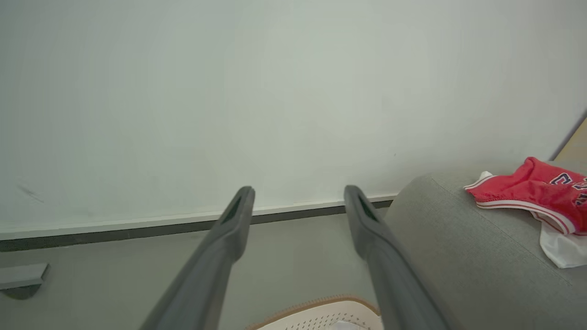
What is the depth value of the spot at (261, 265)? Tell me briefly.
The camera is 63.1 centimetres from the spot at (261, 265).
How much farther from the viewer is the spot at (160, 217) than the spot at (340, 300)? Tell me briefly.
19.4 centimetres more distance.
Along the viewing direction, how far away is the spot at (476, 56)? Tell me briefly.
It's 67.7 centimetres away.
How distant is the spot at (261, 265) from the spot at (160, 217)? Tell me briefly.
31.7 centimetres or so.
